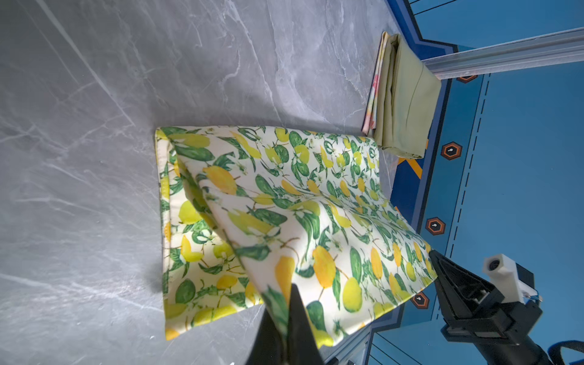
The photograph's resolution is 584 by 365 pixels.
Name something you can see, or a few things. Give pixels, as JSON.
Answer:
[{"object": "lemon skirt", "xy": [284, 195]}]

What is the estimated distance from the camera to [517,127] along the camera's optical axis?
0.476 m

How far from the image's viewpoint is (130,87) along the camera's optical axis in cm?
15.3

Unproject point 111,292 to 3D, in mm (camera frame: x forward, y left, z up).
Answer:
(165, 140, -86)

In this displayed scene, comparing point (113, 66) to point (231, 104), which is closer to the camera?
point (113, 66)

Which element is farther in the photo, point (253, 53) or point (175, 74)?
point (253, 53)

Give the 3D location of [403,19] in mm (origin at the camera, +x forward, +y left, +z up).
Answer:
(471, -274, 345)

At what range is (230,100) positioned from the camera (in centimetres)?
20.8

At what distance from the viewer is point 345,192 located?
0.300 m

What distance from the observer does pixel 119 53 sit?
146mm

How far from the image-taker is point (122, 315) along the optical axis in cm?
17.3

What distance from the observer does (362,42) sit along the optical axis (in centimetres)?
35.9

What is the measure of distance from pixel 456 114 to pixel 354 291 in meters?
0.626

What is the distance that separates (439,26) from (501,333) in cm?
56.4

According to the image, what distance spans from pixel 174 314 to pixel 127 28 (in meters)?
0.211

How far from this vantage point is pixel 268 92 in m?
0.238

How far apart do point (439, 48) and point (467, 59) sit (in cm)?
7.3

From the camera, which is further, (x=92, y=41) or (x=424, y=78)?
(x=424, y=78)
